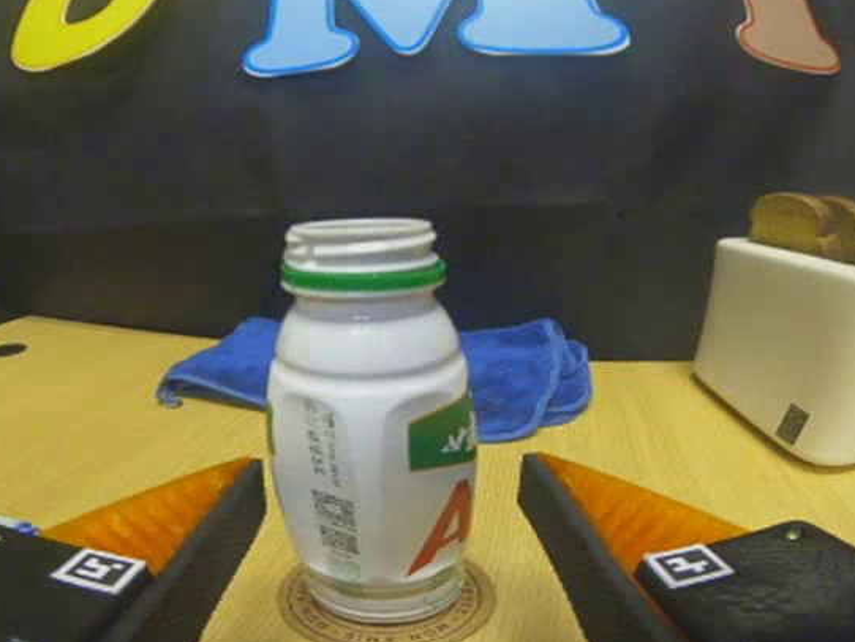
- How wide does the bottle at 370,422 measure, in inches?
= 2.2
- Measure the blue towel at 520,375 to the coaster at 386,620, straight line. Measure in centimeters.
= 25.2
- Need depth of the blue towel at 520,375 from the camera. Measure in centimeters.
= 37.6
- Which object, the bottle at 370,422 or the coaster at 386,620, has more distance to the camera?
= coaster
